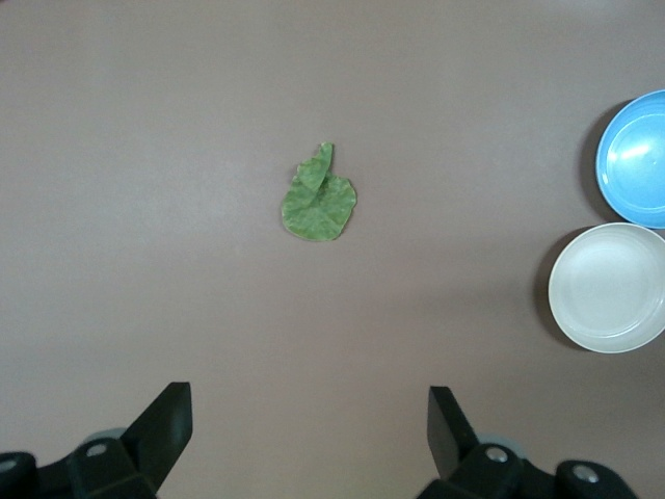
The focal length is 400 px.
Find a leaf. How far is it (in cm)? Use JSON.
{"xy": [319, 200], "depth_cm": 60.8}
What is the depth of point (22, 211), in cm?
62.2
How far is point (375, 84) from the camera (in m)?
0.59
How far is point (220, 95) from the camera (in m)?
0.60
